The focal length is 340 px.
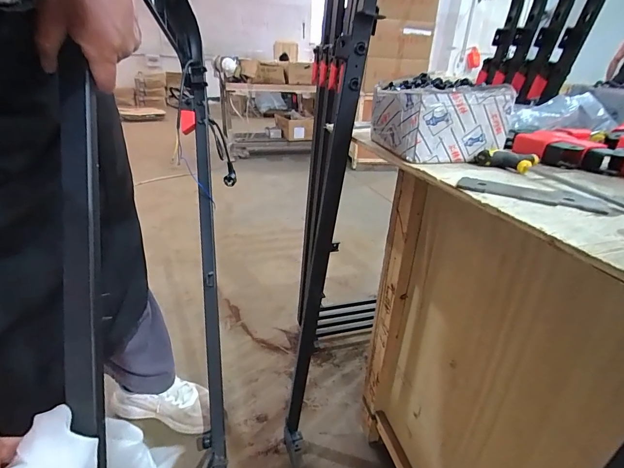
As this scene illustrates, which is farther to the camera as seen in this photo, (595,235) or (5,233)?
(5,233)

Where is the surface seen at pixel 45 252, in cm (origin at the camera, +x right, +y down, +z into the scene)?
(-37.0, 2.5, 47.5)

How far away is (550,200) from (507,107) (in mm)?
159

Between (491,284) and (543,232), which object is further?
(491,284)

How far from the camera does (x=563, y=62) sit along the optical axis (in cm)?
74.1

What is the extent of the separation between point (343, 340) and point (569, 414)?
834 millimetres

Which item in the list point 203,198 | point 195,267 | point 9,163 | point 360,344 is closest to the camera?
point 9,163

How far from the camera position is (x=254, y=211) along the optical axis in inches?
94.19

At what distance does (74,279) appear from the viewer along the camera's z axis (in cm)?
33.5

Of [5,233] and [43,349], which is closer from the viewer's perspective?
[5,233]

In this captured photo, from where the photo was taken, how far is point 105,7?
33.1cm

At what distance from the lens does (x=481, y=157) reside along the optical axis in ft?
1.325

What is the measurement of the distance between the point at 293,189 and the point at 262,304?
1.275 metres

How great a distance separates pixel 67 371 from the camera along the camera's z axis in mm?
324

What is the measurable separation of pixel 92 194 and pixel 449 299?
1.694ft

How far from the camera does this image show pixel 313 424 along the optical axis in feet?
2.957

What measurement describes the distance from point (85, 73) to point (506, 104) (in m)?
0.464

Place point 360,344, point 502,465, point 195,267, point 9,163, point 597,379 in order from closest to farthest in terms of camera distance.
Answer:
point 597,379 → point 9,163 → point 502,465 → point 360,344 → point 195,267

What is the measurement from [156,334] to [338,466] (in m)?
0.542

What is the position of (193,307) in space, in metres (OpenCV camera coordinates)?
(-0.460, 0.285, 1.326)

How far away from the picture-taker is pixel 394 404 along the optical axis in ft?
2.422

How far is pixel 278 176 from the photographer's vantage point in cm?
256.3

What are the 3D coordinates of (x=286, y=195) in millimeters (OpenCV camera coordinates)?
(-181, -274, 2433)
